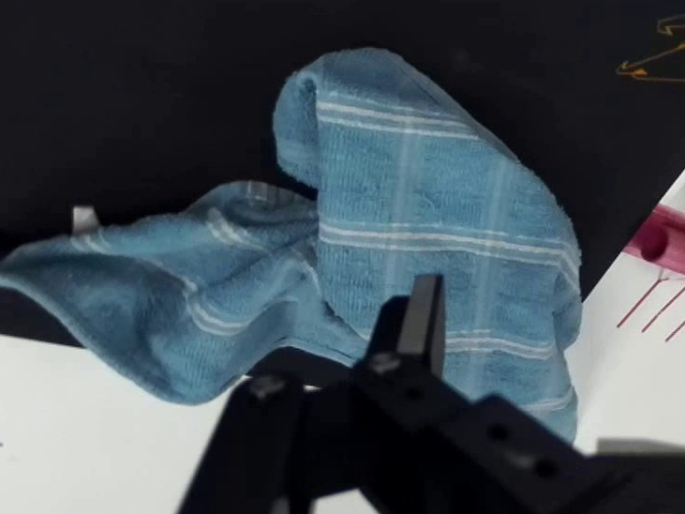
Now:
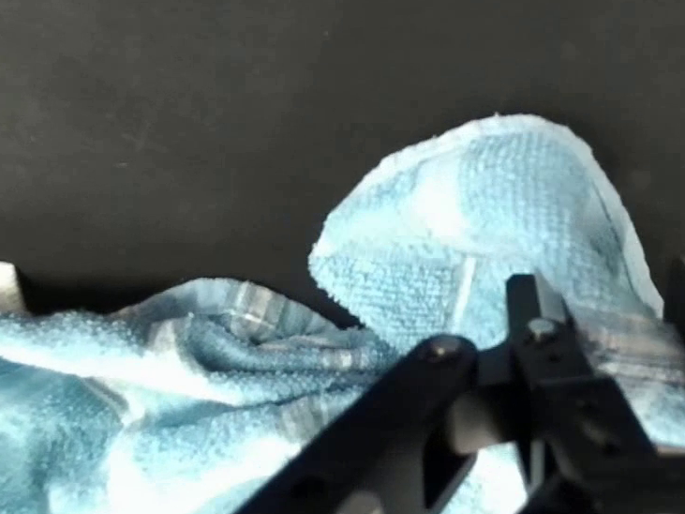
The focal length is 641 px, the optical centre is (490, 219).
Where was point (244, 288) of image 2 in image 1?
[249, 184]
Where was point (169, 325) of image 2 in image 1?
[213, 208]
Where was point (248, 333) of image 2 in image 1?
[261, 206]
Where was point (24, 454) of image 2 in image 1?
[131, 318]
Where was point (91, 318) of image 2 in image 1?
[163, 214]
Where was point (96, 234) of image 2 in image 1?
[151, 168]
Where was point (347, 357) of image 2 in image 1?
[323, 209]
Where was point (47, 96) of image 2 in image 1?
[121, 78]
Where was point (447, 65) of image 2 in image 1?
[345, 13]
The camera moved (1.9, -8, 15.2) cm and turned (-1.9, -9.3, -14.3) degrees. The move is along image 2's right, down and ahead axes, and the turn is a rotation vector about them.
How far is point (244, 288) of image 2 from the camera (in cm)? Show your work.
In image 1: (249, 184)
Lens distortion: small
Without the rotation = (249, 184) rotated by (1.9, 9.3, 14.3) degrees = (378, 121)
Shift in y = 121 - 288 = -167 px
Pixels from centre = 121 - 219 = -98 px
Depth = (focal length * move down - pixels from centre * move ahead) / shift = (641 * (-8) - (-98) * 15.2) / (-167) = (-5128 - (-1489.6)) / (-167) = -3638.4 / (-167) = 21.8 cm
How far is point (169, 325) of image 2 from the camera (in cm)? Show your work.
In image 1: (213, 208)
Lens distortion: small
Without the rotation = (213, 208) rotated by (1.9, 9.3, 14.3) degrees = (341, 136)
Shift in y = 136 - 325 = -189 px
Pixels from centre = 136 - 219 = -83 px
Depth = (focal length * move down - pixels from centre * move ahead) / shift = (641 * (-8) - (-83) * 15.2) / (-189) = (-5128 - (-1261.6)) / (-189) = -3866.4 / (-189) = 20.5 cm
